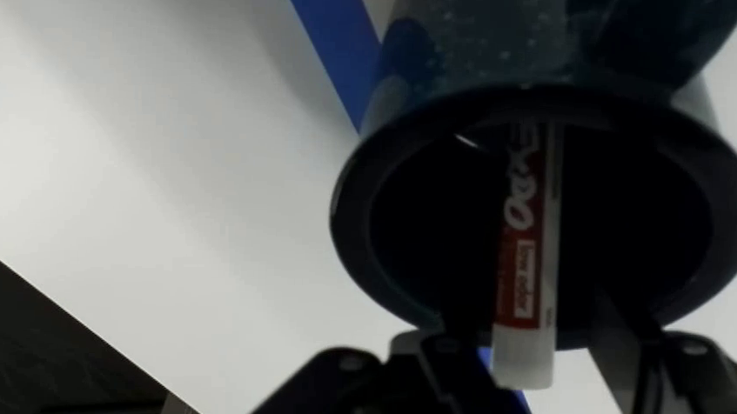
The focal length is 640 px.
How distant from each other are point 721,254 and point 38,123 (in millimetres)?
269

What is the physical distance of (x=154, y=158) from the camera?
294mm

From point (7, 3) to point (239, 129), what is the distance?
0.298ft

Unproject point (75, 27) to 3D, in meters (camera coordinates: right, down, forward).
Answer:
(-0.107, -0.066, 0.247)

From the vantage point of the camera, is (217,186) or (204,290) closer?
(217,186)

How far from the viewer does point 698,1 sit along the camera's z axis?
118 mm

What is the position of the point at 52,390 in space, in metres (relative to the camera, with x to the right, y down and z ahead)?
(-1.224, 0.720, 2.530)

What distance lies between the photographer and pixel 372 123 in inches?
5.77

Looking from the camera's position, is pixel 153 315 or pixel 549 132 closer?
pixel 549 132

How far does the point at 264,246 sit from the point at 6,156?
0.123 metres

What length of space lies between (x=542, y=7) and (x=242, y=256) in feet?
0.760

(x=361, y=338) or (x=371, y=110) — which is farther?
(x=361, y=338)

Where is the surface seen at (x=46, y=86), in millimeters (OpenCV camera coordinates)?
(-129, -48, 271)

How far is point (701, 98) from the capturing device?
0.444ft

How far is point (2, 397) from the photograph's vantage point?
103.52 inches

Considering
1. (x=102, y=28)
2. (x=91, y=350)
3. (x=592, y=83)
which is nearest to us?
(x=592, y=83)

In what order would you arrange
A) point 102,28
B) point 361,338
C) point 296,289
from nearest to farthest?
point 102,28, point 296,289, point 361,338

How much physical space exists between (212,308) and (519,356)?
24.9cm

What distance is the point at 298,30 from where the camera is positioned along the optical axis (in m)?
0.234

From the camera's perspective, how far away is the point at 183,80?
25.8 cm

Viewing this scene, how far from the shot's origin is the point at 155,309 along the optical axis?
15.53 inches

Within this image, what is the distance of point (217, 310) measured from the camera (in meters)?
0.385

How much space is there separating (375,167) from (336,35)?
0.328 ft
